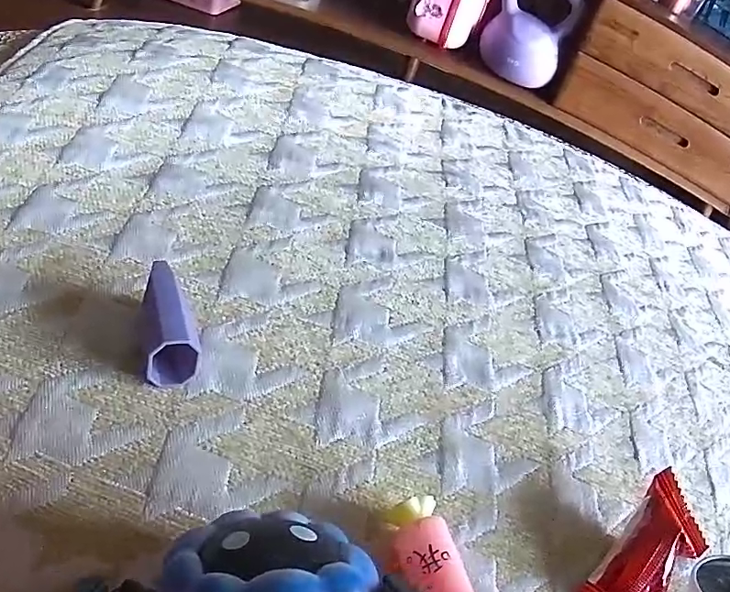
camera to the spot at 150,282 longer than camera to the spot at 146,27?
No.

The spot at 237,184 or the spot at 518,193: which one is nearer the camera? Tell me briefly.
The spot at 237,184, I think.

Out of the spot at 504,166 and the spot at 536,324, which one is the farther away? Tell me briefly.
The spot at 504,166 is the more distant one.

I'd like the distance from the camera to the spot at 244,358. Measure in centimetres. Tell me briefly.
Depth: 22.6 centimeters.

